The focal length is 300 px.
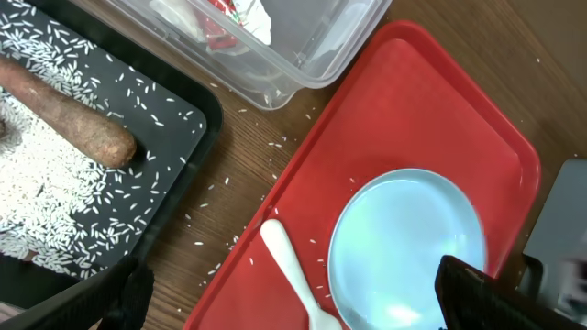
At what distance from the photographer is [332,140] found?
302mm

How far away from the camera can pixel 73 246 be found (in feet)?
0.755

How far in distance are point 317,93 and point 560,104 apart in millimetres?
380

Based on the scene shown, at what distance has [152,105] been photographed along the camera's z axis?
24.7cm

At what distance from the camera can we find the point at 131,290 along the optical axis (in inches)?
3.33

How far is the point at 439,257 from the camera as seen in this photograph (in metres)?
0.345

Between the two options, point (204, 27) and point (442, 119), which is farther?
point (442, 119)

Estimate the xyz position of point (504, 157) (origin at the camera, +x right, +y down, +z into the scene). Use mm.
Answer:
(275, -12, 385)

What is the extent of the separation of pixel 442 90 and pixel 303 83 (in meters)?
0.237

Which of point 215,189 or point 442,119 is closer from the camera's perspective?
point 215,189

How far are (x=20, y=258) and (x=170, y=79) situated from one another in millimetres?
174

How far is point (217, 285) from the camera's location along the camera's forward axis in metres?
0.264

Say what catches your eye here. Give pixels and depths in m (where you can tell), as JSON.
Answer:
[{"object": "red-and-white wrapper", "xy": [230, 14]}, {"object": "red tray", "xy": [306, 195], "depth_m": 0.293}, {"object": "carrot-like scrap", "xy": [69, 114], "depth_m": 0.213}]

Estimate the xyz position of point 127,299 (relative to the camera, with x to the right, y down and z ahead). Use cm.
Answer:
(-4.7, 3.7, 8.3)

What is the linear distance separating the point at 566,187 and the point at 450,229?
0.650ft

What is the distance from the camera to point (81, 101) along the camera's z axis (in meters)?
0.230

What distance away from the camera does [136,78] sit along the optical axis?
0.242 meters

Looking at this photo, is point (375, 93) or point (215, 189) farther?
point (375, 93)
